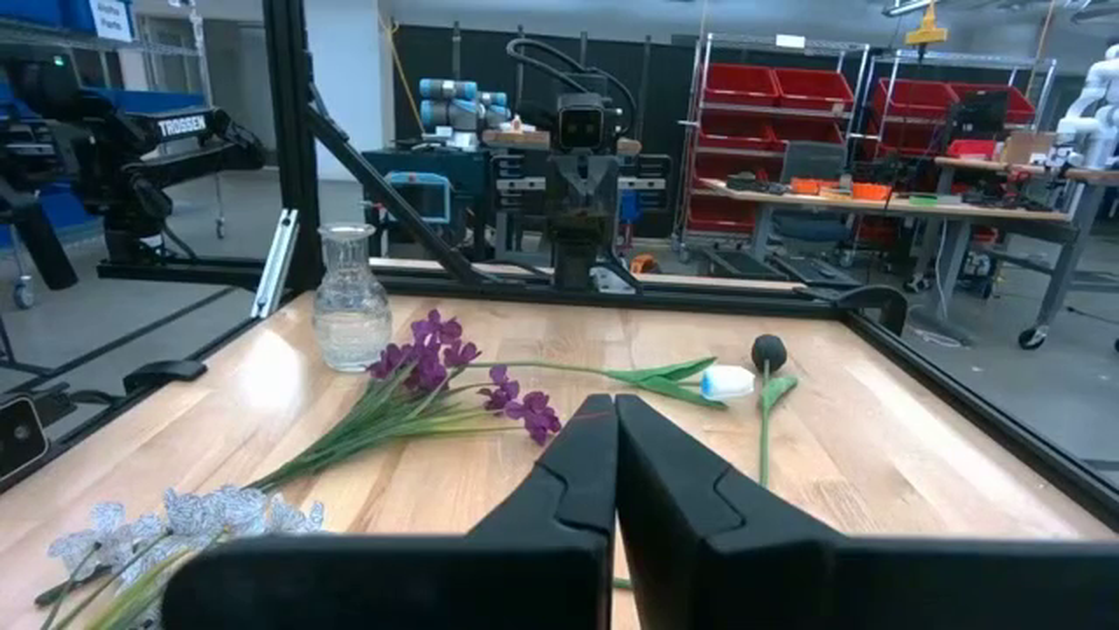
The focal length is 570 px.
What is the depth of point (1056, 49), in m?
4.341
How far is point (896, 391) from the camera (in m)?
0.563
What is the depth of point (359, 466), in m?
0.397
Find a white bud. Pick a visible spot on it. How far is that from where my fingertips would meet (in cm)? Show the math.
Where the fingertips would meet: pixel (616, 414), depth: about 10.9 cm
White bud: pixel (728, 378), depth: about 49.4 cm
Ahead = object depth - fingertip depth = 49.4 - 10.9 = 38.5 cm
Right of the fingertips: about 13.5 cm
Down from the fingertips: about 3.4 cm
Total distance = sqrt(ahead^2 + right^2 + down^2) = sqrt(38.5^2 + 13.5^2 + 3.4^2) = 40.9 cm
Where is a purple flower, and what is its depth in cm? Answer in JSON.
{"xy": [507, 392], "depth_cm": 48.3}
